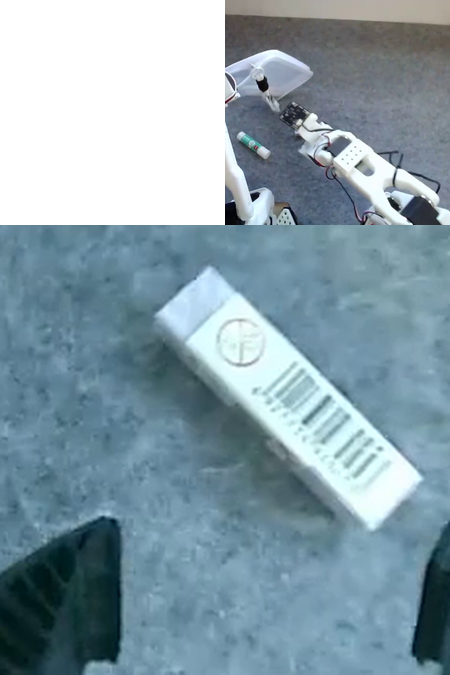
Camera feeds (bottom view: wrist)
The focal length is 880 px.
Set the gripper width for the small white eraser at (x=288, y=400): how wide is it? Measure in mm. About 16 mm.
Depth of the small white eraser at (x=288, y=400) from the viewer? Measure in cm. About 17.2 cm.
